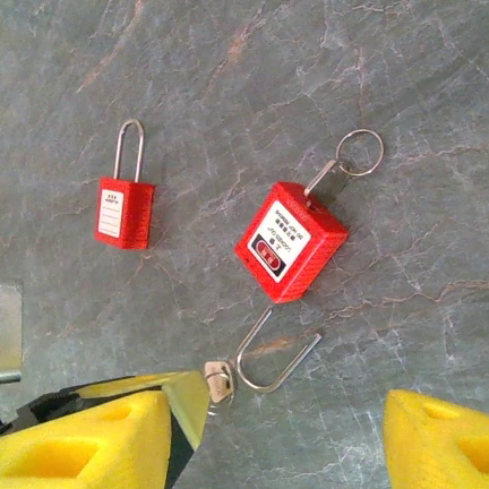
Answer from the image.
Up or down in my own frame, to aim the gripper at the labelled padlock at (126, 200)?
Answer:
down
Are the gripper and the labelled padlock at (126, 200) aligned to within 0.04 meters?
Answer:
no
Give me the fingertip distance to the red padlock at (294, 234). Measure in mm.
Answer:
roughly 116 millimeters
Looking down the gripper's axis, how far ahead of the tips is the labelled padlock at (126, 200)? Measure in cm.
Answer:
roughly 20.4 centimeters
